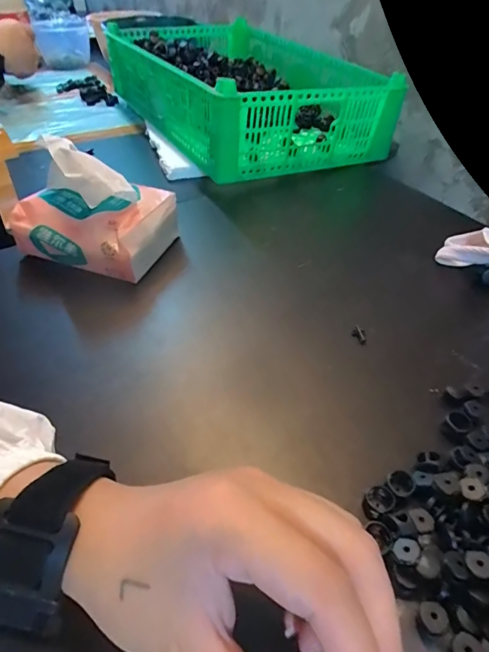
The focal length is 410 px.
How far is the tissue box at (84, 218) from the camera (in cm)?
39.6
